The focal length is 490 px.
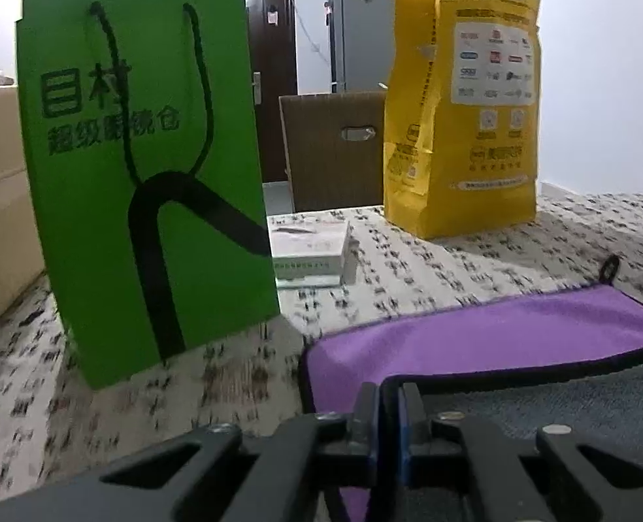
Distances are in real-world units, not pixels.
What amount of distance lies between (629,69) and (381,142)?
0.713 meters

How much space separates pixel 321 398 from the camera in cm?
28.2

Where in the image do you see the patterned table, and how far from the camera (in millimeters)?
[489,243], 540 millimeters

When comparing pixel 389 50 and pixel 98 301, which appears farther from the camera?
pixel 389 50

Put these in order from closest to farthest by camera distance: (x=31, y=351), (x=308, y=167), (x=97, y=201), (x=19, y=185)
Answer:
(x=97, y=201) → (x=31, y=351) → (x=19, y=185) → (x=308, y=167)

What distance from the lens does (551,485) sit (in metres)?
0.072

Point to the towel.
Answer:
[497, 320]

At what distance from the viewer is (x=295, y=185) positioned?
130.0 centimetres

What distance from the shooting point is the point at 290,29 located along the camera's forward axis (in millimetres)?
4254

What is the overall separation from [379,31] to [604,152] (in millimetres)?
2093

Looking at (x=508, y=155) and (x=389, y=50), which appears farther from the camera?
(x=389, y=50)

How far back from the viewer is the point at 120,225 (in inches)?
12.14

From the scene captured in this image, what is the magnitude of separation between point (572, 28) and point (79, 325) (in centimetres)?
155.1

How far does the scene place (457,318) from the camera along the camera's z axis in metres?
0.360

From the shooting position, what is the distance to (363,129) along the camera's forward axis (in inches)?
49.15

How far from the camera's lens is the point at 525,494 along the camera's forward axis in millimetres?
63

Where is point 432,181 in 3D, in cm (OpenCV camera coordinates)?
(12.5, -9.1, 53.7)

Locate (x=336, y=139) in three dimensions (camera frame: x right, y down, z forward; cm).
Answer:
(3.6, -31.9, 125.9)

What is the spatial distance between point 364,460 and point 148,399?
250mm
